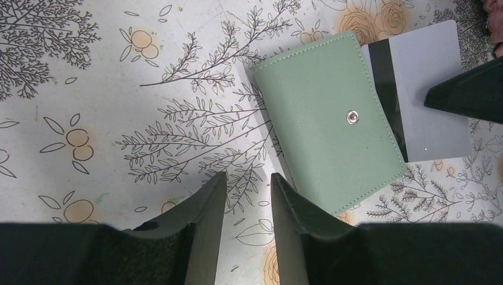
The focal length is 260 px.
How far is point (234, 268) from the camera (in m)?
0.15
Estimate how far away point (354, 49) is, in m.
0.17
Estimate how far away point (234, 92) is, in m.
0.16
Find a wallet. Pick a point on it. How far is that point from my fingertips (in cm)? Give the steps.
Where the fingertips would meet: pixel (249, 177), depth ≈ 14.9 cm
Wallet: pixel (336, 138), depth ≈ 16.2 cm
Ahead = object depth − fingertip depth = 16.2 − 14.9 = 1.3 cm
Right of the fingertips ≈ 5.5 cm
Down from the fingertips ≈ -2.3 cm
Distance = √(ahead² + right² + down²) = √(1.3² + 5.5² + (-2.3)²) = 6.1 cm
